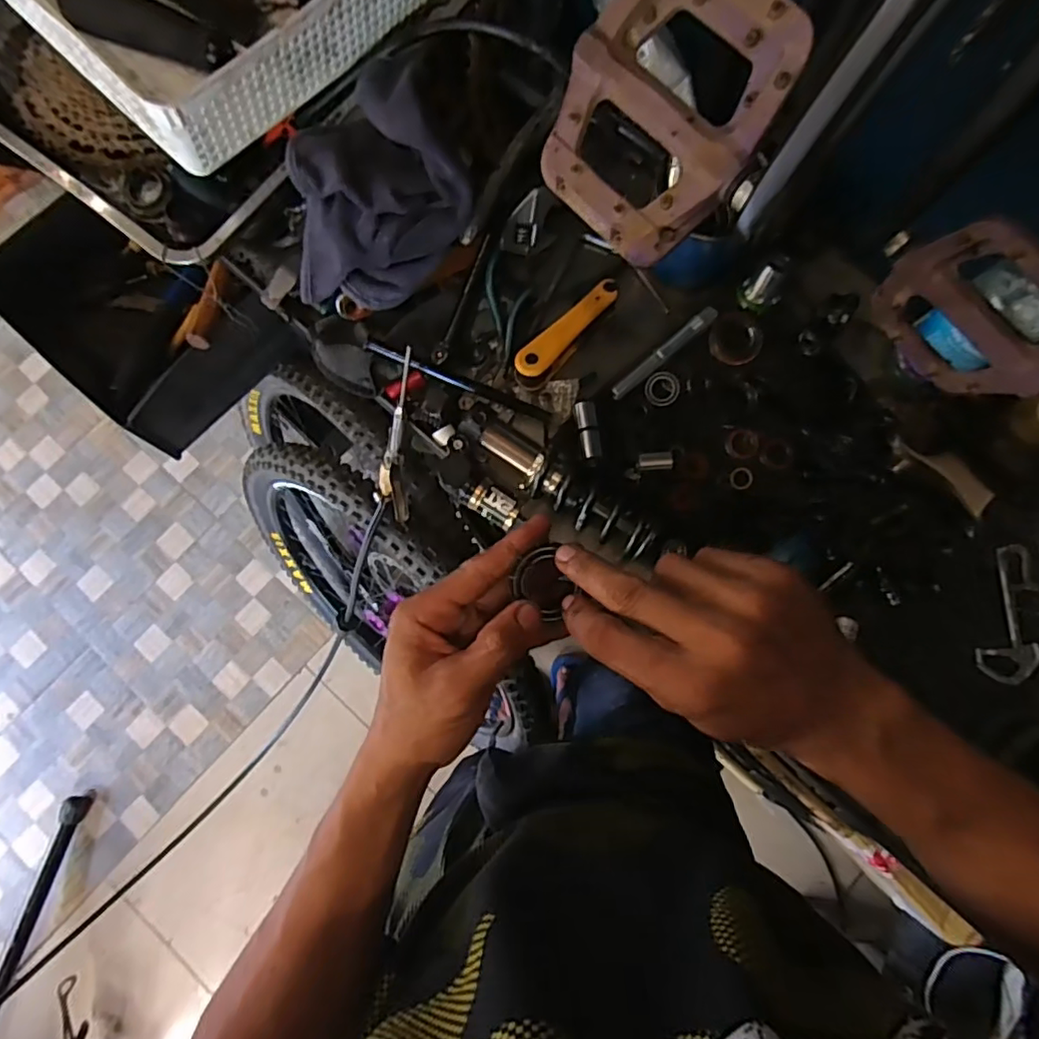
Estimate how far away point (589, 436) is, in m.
0.558
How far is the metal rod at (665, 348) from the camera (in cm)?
58.0
